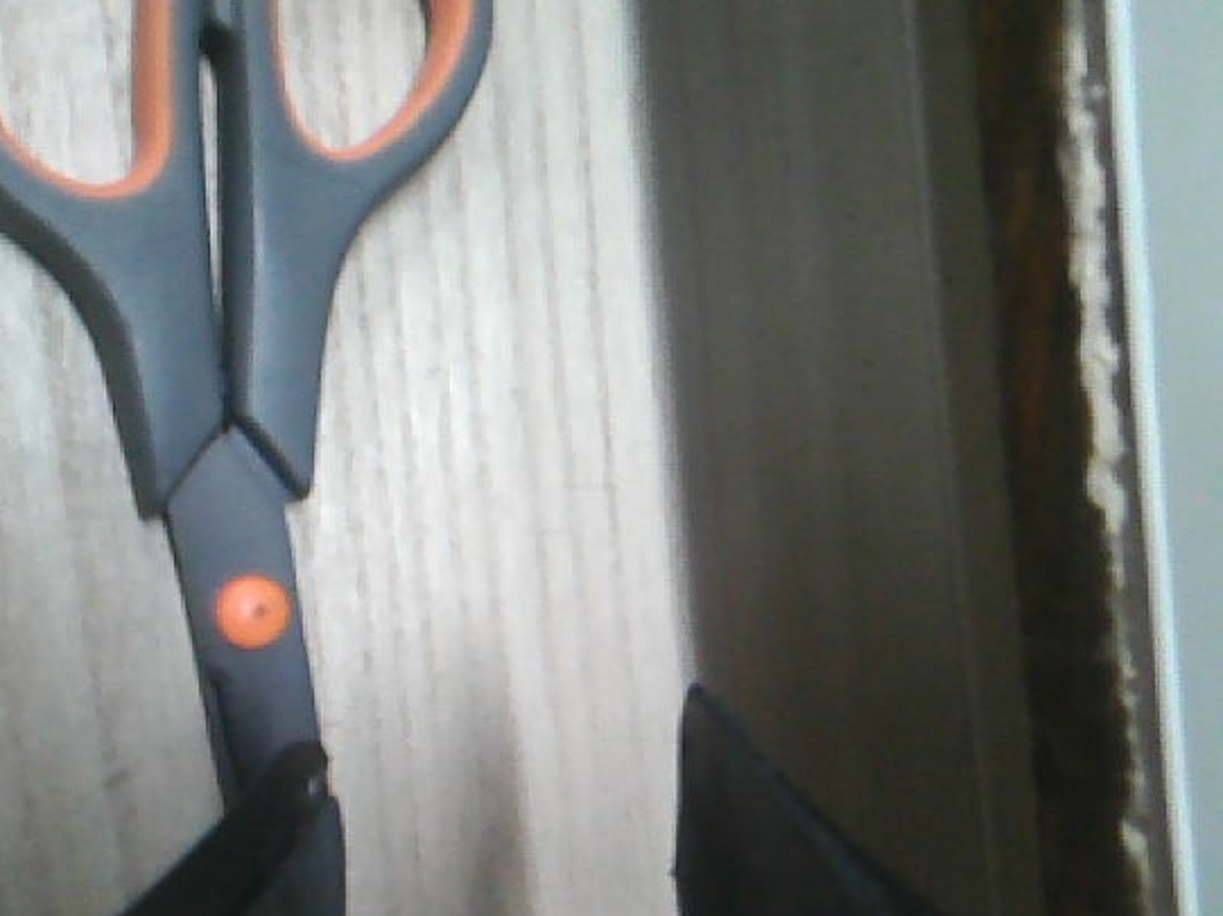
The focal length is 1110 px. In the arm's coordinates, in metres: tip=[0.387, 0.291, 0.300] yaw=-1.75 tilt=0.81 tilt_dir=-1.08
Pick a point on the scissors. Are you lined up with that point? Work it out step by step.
Scissors: pixel (211, 378)
Where the gripper would land if lowered straight down: (293, 781)
Error right in the image ≈ -0.018 m
Error up in the image ≈ 0.053 m
Image right, in the arm's axes = (cos(yaw), sin(yaw)) = (cos(-1.75), sin(-1.75)) = (-0.178, -0.984)
Image up, in the arm's axes = (-sin(yaw), cos(yaw)) = (0.984, -0.178)
Move = error right × image right + error up × image up = -0.018 × (-0.178, -0.984) + 0.053 × (0.984, -0.178) = (0.055, 0.008) m
Goal = tip + move = (0.387, 0.291) + (0.055, 0.008) = (0.442, 0.299) m
Distance to move = √(0.055² + 0.008²) = 0.056 m
Lined up (within 0.02 m)? 0.056 ≥ 0.02, so no
